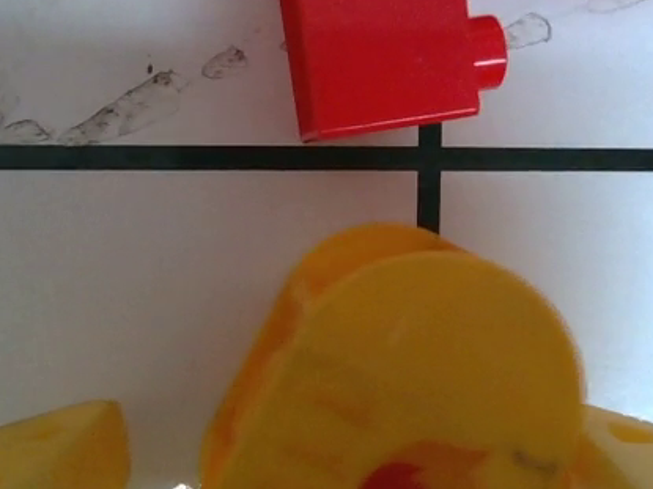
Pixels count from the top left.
> When you look at this picture and think about how far things are from the camera, which would you say is nearer, pixel [148, 417] or pixel [518, 297]?
Pixel [518, 297]
> Is pixel [206, 52] farther from the camera than pixel [433, 308], or is it the other way around?
Pixel [206, 52]
> what depth is pixel [25, 198] at
Approximately 9.7 cm
> Could you estimate how far pixel [411, 131] is from the camera?
Approximately 10.2 cm
> I want to know how far pixel [38, 145] is from the camera.
Approximately 9.6 cm
> Q: distance between pixel [25, 198] and pixel [518, 297]?
Approximately 7.5 cm
